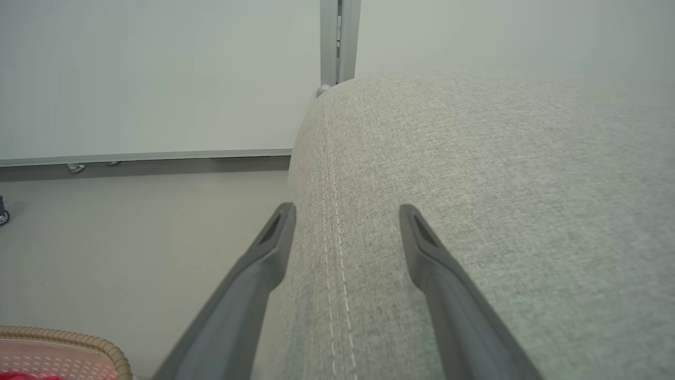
pixel column 622, row 292-the seat at column 501, row 211 closer to camera: pixel column 622, row 292
pixel column 499, row 124 ↔ the seat at column 501, row 211 distance: 85 mm
larger camera distance pixel column 160, row 252 or pixel column 415, row 103: pixel column 160, row 252
